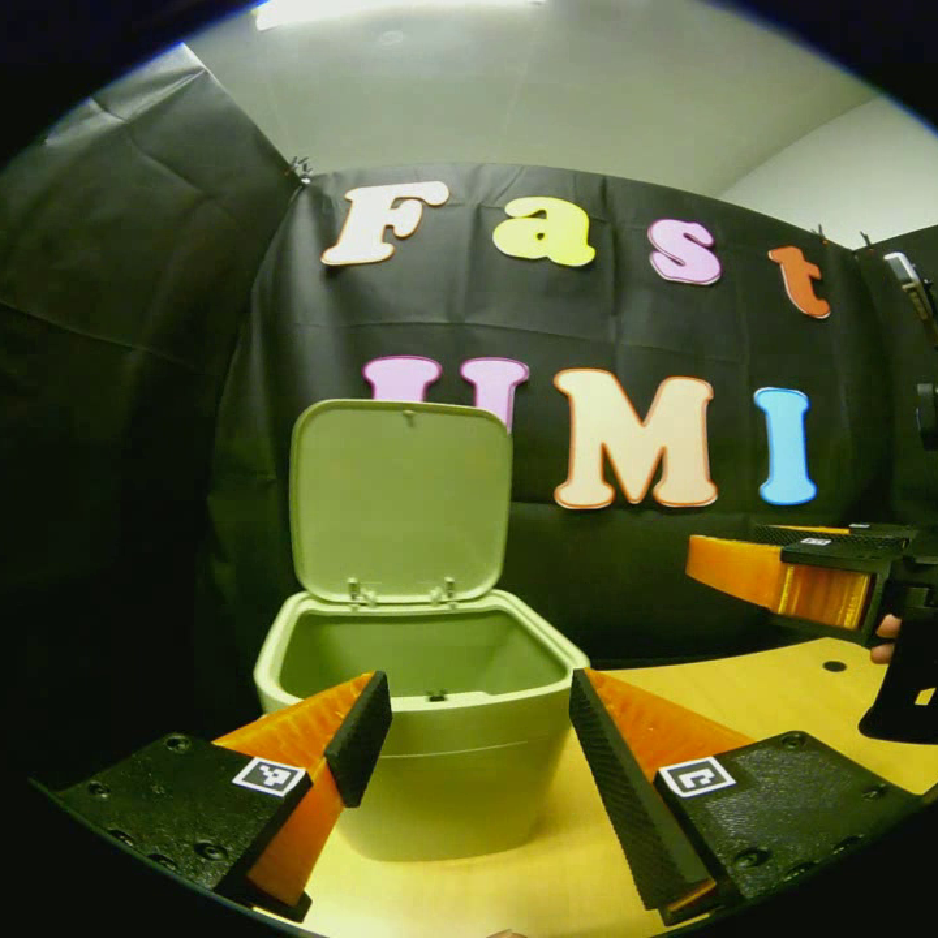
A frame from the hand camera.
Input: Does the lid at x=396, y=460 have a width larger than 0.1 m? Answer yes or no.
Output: Yes.
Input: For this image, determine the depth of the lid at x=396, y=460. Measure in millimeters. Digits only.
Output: 339
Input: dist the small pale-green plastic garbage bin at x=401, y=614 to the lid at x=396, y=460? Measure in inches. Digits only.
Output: 6.1
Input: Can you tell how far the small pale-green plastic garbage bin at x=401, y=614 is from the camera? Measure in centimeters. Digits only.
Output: 34.4
